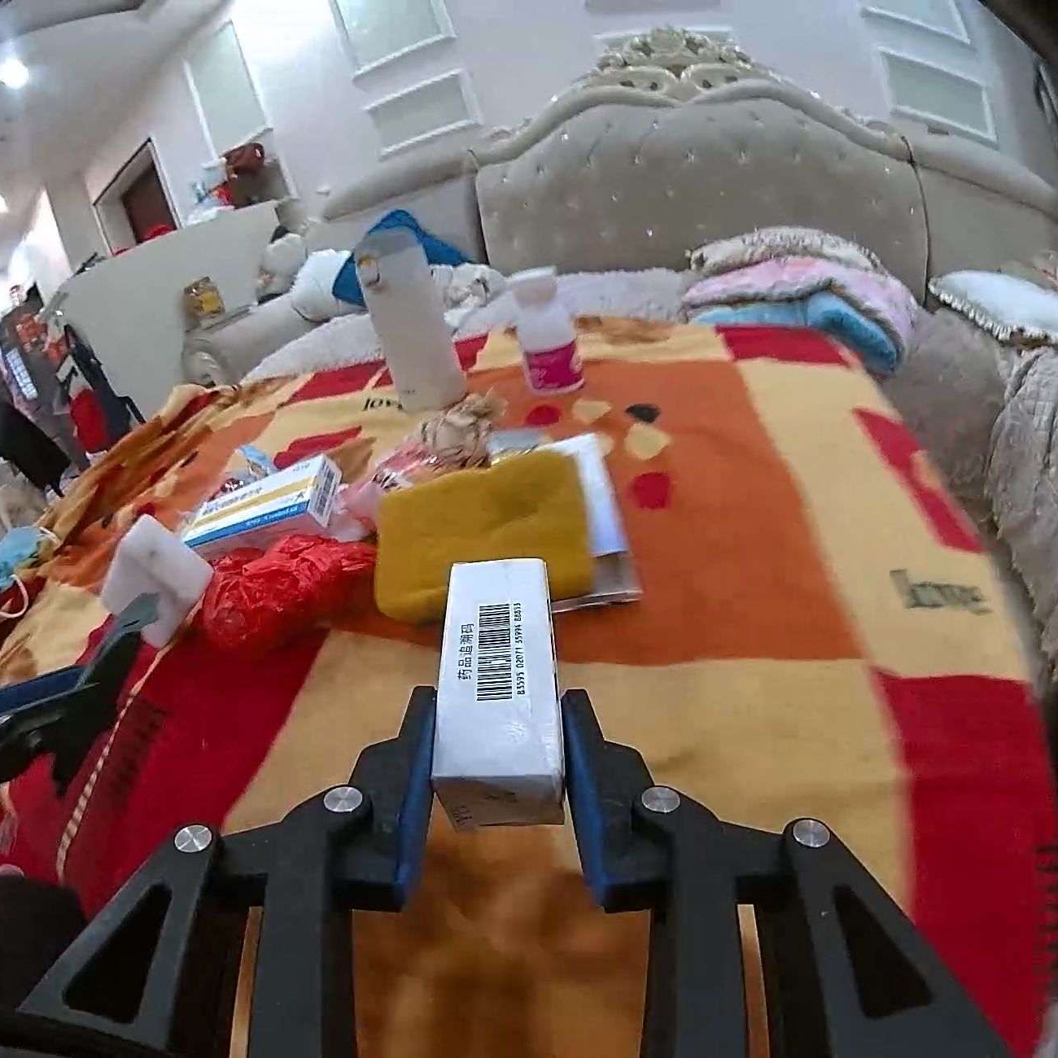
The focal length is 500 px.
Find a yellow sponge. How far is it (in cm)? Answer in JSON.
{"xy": [519, 509], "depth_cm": 21.2}
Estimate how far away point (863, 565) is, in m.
0.191
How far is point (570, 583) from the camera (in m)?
0.205
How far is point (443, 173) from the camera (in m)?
1.375
